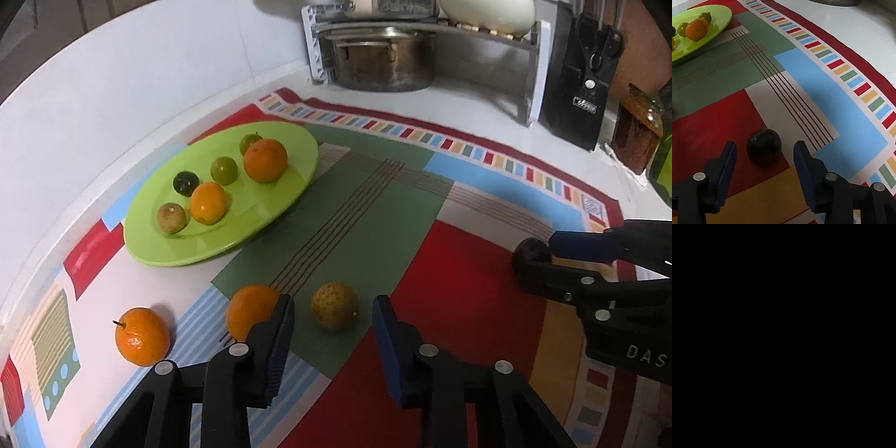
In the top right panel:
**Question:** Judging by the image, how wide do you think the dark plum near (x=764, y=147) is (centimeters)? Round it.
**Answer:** ~3 centimeters

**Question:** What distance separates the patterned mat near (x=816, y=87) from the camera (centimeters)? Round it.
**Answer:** ~18 centimeters

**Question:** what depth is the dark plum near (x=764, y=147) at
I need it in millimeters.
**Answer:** ~119 millimeters

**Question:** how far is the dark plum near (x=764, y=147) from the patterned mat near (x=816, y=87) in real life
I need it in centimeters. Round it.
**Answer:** ~9 centimeters

